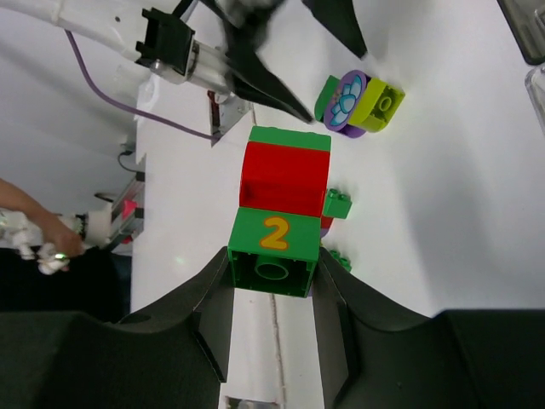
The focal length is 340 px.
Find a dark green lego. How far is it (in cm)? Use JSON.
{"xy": [273, 249], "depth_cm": 11.9}
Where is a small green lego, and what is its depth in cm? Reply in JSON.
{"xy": [337, 204], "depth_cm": 33.8}
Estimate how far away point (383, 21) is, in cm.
34.5
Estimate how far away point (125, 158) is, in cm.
143.7
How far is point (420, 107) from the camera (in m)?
0.30
